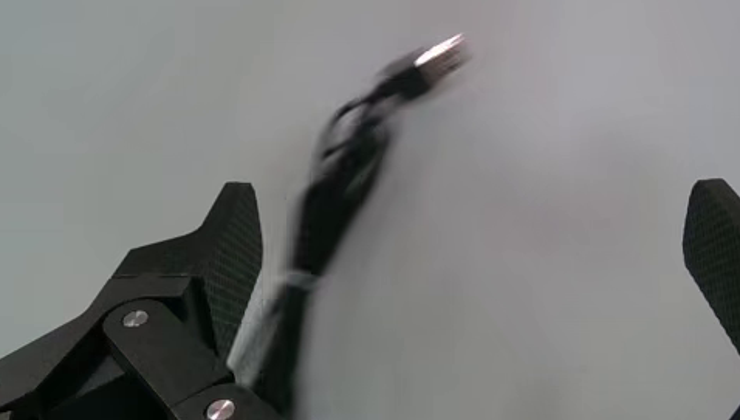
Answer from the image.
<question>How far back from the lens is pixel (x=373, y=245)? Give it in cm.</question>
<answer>Around 24.6 cm.</answer>
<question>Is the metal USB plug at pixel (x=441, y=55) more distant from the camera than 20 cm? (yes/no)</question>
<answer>Yes.</answer>
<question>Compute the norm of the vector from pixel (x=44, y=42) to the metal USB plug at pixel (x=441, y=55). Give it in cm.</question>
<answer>Around 16.0 cm.</answer>
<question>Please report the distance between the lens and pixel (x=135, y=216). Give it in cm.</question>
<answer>Around 25.7 cm.</answer>
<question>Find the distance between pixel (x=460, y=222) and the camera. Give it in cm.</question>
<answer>Around 24.4 cm.</answer>
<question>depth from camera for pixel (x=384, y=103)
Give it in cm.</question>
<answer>Around 25.7 cm.</answer>
